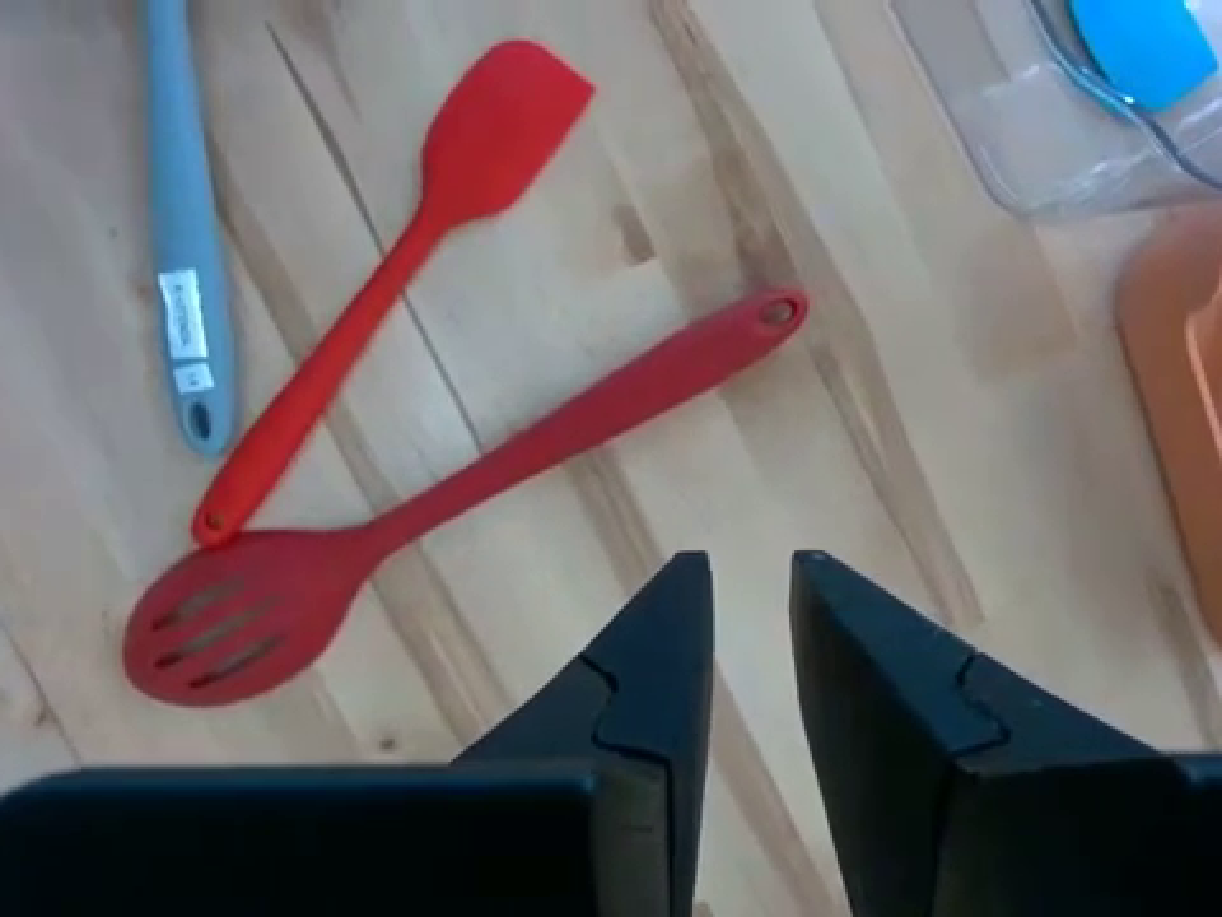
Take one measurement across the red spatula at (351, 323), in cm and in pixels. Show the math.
Real span ≈ 20.6 cm
Endpoints: (194, 533), (552, 56)
Span in the image = √((552 - 194)² + (533 - 56)²) = 596 px
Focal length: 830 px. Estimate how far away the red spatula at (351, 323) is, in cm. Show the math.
Distance = focal length · real span / span in the image = 830 · 20.6 / 596 = 28.7 cm
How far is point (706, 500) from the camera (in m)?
0.305
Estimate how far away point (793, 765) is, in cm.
31.5
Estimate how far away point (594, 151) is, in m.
0.291
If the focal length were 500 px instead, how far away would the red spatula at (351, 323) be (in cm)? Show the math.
Distance = focal length · real span / span in the image = 500 · 20.6 / 596 = 17.3 cm
